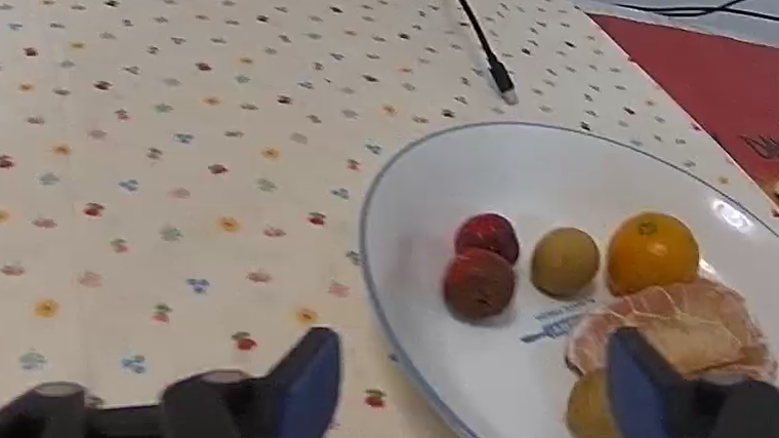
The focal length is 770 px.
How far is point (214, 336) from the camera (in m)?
0.234
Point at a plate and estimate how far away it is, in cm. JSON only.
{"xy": [499, 377], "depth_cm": 25.5}
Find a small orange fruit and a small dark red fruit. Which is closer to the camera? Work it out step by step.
Small orange fruit: pixel (653, 248), depth ≈ 29.6 cm
Small dark red fruit: pixel (477, 285), depth ≈ 26.8 cm
Compare the depths: 26.8 < 29.6
Closer: small dark red fruit
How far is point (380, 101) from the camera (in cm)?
38.6
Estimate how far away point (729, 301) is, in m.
0.283
